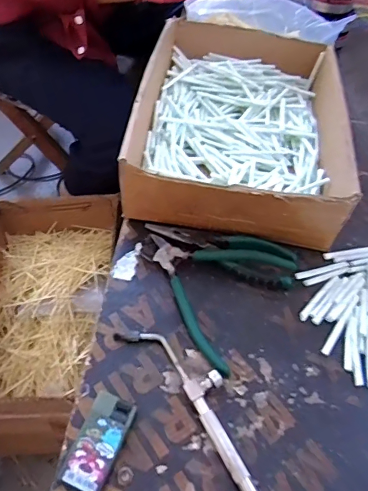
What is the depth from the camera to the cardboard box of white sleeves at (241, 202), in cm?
56.3
